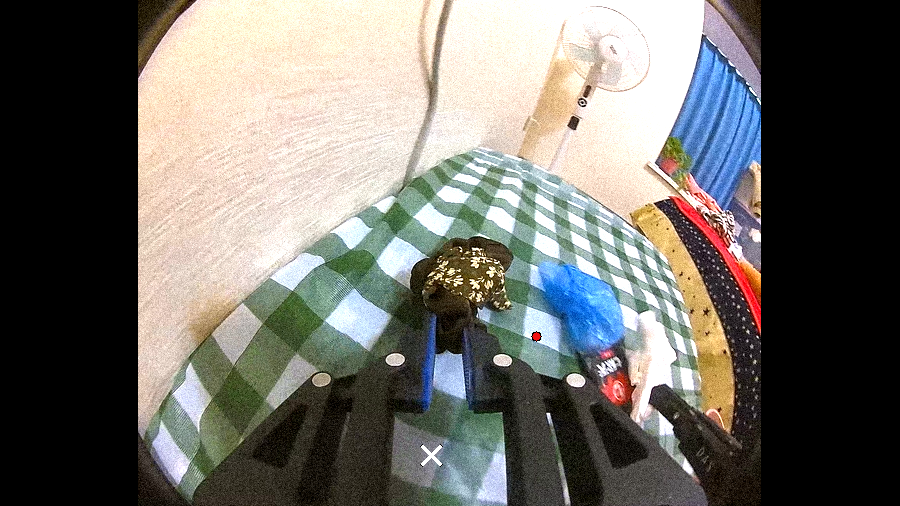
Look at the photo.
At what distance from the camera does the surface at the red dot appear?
0.16 m.

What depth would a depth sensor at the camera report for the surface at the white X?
0.09 m.

